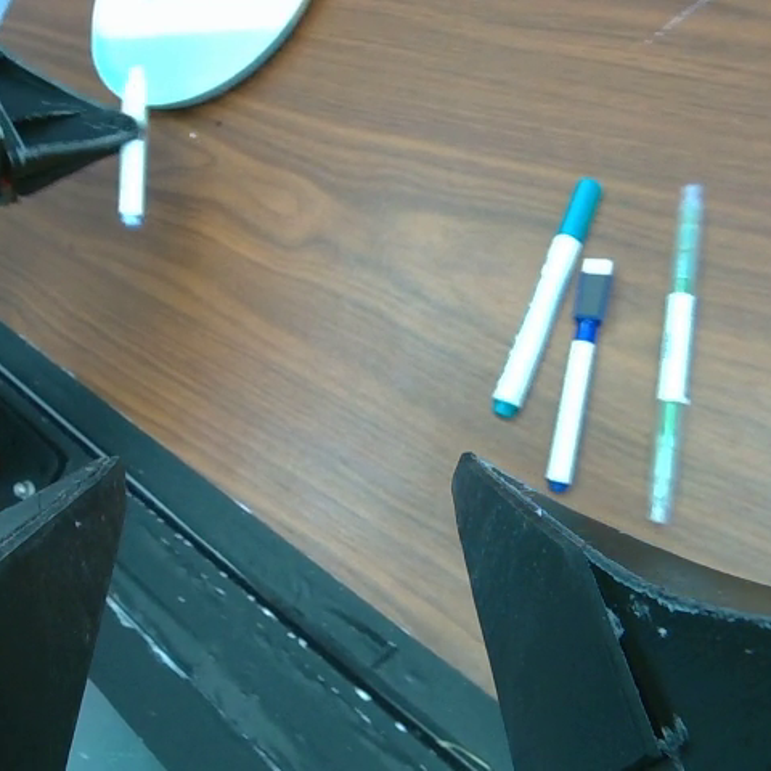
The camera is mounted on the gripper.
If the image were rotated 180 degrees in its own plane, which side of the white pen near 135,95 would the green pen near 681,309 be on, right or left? left
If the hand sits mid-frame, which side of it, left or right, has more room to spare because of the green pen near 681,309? left
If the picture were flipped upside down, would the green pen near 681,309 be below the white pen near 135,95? no
